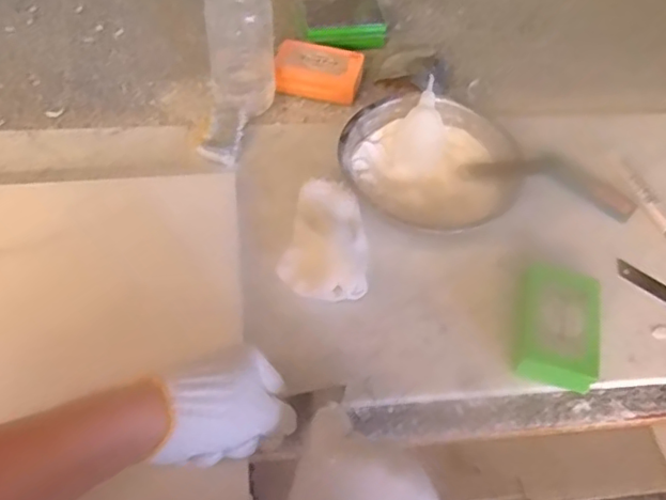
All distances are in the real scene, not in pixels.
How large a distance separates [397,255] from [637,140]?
0.30m

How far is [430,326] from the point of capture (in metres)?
0.52

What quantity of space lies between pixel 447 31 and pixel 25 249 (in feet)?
1.74

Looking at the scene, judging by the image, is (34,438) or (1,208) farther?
(1,208)

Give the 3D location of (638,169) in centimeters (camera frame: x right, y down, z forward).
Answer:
(30.0, -7.9, 61.8)

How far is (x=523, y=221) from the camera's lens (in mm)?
580

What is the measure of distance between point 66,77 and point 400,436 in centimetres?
50.1

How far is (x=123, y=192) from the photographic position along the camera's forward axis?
1.802ft

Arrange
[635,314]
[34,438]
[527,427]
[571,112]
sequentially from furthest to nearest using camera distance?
[571,112] → [635,314] → [527,427] → [34,438]

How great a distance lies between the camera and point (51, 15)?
0.72 m

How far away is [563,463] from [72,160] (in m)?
0.89

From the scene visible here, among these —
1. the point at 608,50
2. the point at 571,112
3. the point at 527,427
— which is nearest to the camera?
the point at 527,427

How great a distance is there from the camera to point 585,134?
64.2cm

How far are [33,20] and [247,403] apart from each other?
572 mm

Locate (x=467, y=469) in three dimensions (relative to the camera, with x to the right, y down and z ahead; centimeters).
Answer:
(22.1, 36.0, 103.3)

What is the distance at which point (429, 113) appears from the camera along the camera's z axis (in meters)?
0.60

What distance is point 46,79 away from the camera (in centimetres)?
66.2

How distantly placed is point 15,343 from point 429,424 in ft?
1.07

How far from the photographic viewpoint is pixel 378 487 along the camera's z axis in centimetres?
38.1

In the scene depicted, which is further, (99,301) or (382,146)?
(382,146)

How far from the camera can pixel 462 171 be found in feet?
1.94

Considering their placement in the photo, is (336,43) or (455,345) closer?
(455,345)

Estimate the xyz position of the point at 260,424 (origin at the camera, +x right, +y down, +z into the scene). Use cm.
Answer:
(-4.6, 11.0, 39.7)
